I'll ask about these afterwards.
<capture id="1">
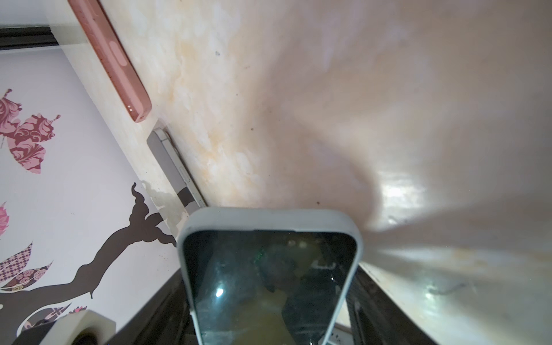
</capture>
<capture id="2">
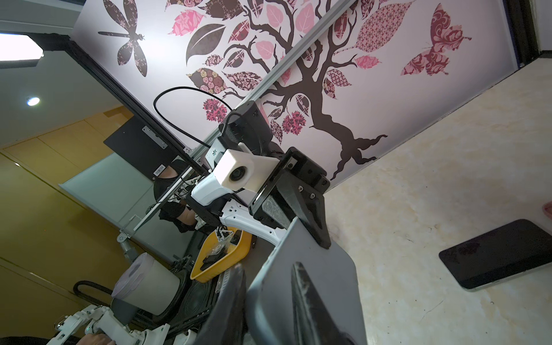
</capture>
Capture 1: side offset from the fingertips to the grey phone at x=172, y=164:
left 10.5 cm
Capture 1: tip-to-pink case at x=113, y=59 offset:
left 16.3 cm, then up 8.7 cm, then forward 17.4 cm
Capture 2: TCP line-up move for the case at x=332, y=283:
right 5.0 cm, then down 5.3 cm
